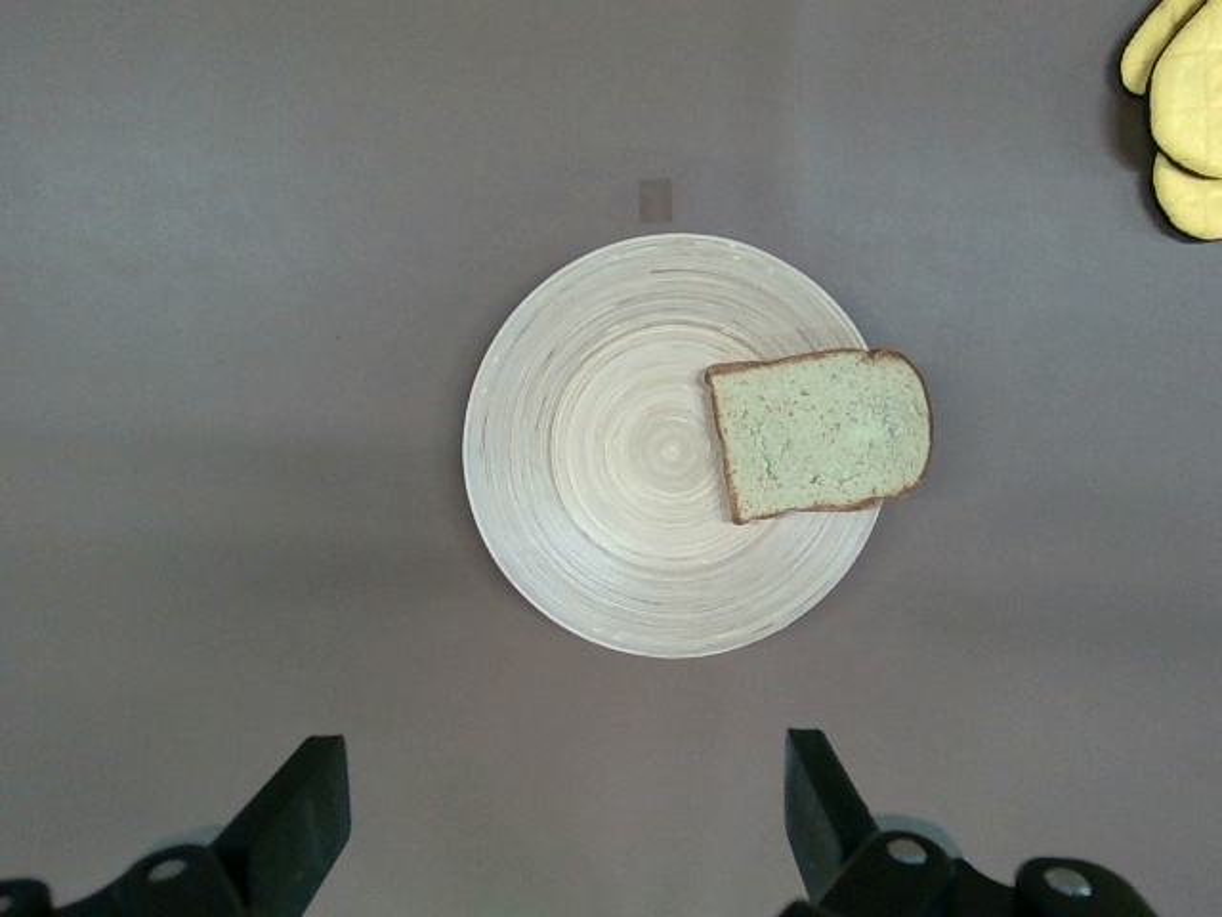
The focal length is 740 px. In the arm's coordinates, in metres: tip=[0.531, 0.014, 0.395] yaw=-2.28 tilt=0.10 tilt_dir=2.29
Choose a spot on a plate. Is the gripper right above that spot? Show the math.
Plate: at (592, 449)
Where the gripper would land: (610, 451)
Offset right in the picture ≈ -0.013 m
Offset up in the picture ≈ 0.002 m
Picture right, in the arm's axes = (cos(yaw), sin(yaw)) = (cos(-2.28), sin(-2.28)) = (-0.651, -0.759)
Picture up, in the arm's axes = (-sin(yaw), cos(yaw)) = (0.759, -0.651)
Move = offset right × picture right + offset up × picture up = -0.013 × (-0.651, -0.759) + 0.002 × (0.759, -0.651) = (0.010, 0.009) m
Target = tip + move = (0.531, 0.014) + (0.010, 0.009) = (0.541, 0.023) m
Length of the move = √(0.010² + 0.009²) = 0.013 m
Lined up (within 0.02 m)? 0.013 < 0.02, so yes
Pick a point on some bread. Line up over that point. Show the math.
Bread: at (825, 430)
Where the gripper would land: (610, 451)
Offset right in the picture ≈ 0.148 m
Offset up in the picture ≈ 0.019 m
Picture right, in the arm's axes = (cos(yaw), sin(yaw)) = (cos(-2.28), sin(-2.28)) = (-0.651, -0.759)
Picture up, in the arm's axes = (-sin(yaw), cos(yaw)) = (0.759, -0.651)
Move = offset right × picture right + offset up × picture up = 0.148 × (-0.651, -0.759) + 0.019 × (0.759, -0.651) = (-0.082, -0.125) m
Target = tip + move = (0.531, 0.014) + (-0.082, -0.125) = (0.449, -0.111) m
Length of the move = √((-0.082)² + (-0.125)²) = 0.149 m
Lined up before moving (within 0.02 m)? 0.149 ≥ 0.02, so no
